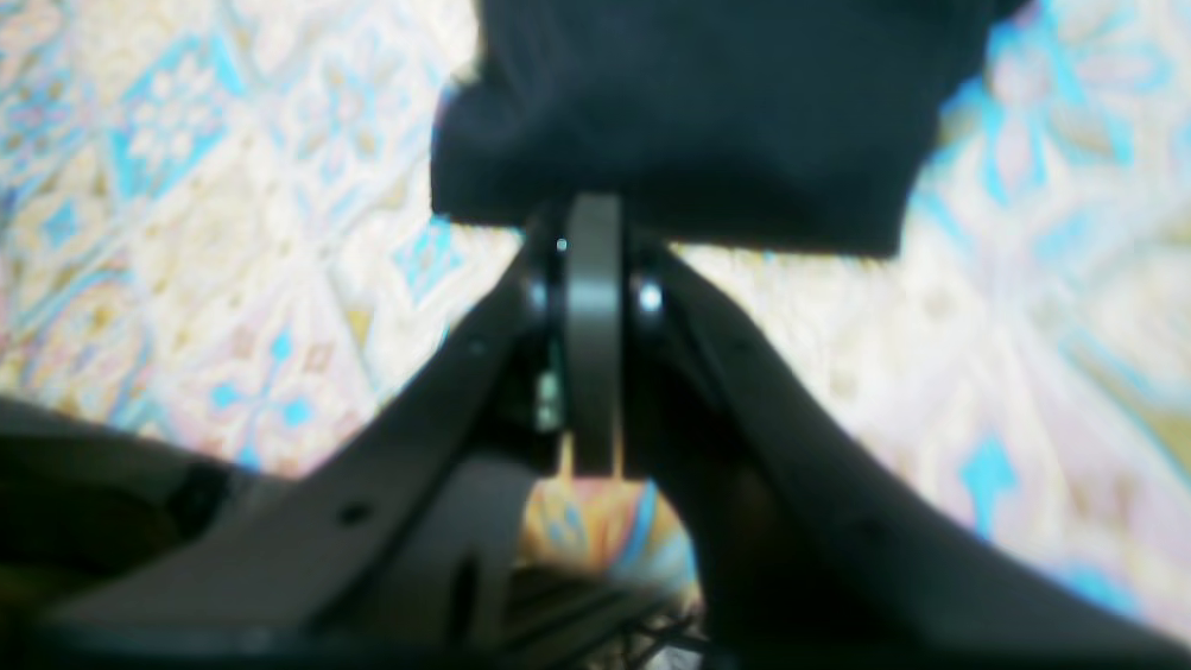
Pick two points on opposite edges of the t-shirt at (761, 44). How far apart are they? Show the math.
Actual size ≈ 18.7 cm
Endpoints: (482, 27), (984, 59)
Size in pixels = √((984 − 482)² + (59 − 27)²) = 503 px
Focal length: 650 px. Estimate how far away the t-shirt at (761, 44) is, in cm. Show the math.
Distance = focal length × actual size ÷ size in pixels = 650 × 18.7 ÷ 503 = 24.2 cm
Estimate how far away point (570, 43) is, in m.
0.252
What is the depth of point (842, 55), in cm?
21.3
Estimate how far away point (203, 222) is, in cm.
31.0
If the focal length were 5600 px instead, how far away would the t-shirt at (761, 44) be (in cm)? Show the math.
Distance = focal length × actual size ÷ size in pixels = 5600 × 18.7 ÷ 503 = 208.2 cm
